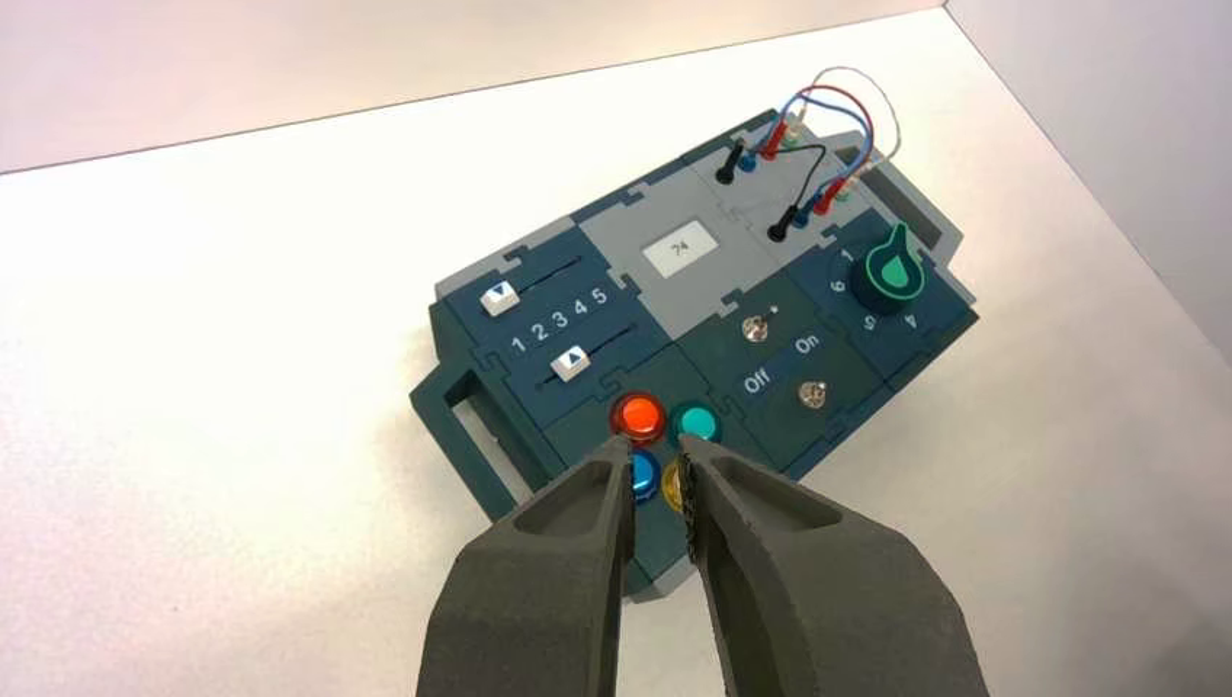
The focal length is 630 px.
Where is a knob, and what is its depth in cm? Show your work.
Position in the image: (886, 272)
Opposite edges: (861, 303), (913, 255)
Apparent size = √((913 - 861)² + (303 - 255)²) = 71 px
Actual size ≈ 4.9 cm
Depth = focal length × actual size / apparent size = 630 × 4.9 / 71 = 43.5 cm
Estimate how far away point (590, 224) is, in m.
0.41
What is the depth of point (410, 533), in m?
0.40
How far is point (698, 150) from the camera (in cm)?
45.8
